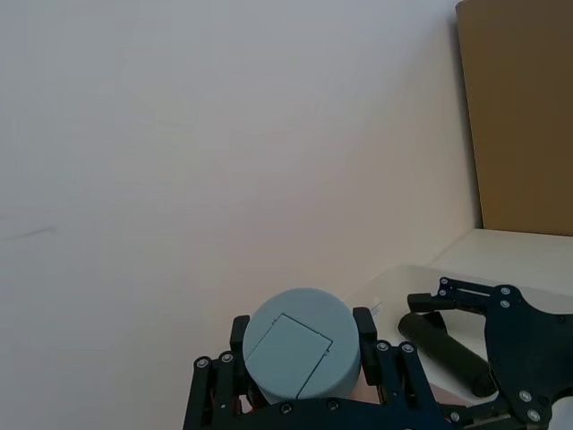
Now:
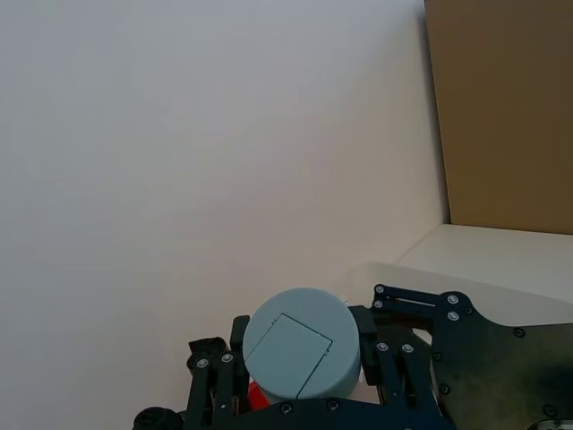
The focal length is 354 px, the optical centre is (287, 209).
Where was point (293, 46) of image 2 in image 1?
[329, 56]
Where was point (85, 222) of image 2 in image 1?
[141, 222]
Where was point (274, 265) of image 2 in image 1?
[310, 266]
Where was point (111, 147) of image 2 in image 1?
[165, 153]
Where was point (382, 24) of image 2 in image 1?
[414, 32]
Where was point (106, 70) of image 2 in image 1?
[162, 83]
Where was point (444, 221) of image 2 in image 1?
[476, 226]
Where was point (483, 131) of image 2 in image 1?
[517, 135]
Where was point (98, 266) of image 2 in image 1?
[152, 263]
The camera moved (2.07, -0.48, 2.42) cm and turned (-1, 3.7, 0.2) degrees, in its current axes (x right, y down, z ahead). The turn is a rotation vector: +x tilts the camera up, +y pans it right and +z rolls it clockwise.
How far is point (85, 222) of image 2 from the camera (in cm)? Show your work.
In image 1: (141, 222)
Lens distortion: small
Corrected for the turn = (141, 222) rotated by (1, -3.7, -0.2) degrees = (114, 217)
Parallax in x = 114 - 85 = 29 px
Pixels from centre = 114 - 287 = -173 px
Depth = (focal length * move right - pixels from centre * move ahead) / parallax = (354 * 2.07 - (-173) * 2.42) / 29 = (732.78 - (-418.66)) / 29 = 1151.44 / 29 = 39.7 cm
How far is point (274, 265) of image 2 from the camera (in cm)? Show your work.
In image 1: (310, 266)
Lens distortion: small
Corrected for the turn = (310, 266) rotated by (1, -3.7, -0.2) degrees = (287, 260)
Parallax in x = 287 - 274 = 13 px
Pixels from centre = 287 - 287 = 0 px
Depth = (focal length * move right - pixels from centre * move ahead) / parallax = (354 * 2.07 - 0 * 2.42) / 13 = (732.78 - 0) / 13 = 732.78 / 13 = 56.4 cm
